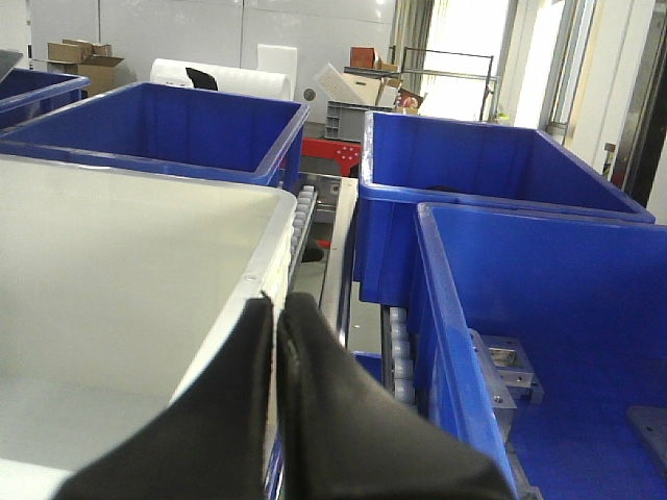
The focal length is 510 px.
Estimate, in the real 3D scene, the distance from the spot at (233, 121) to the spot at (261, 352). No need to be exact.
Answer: ~96 centimeters.
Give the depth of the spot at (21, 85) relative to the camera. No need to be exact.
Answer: ~108 centimeters.
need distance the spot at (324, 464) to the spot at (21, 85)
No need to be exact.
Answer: ~126 centimeters.
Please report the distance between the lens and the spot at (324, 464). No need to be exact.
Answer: ~6 centimeters.
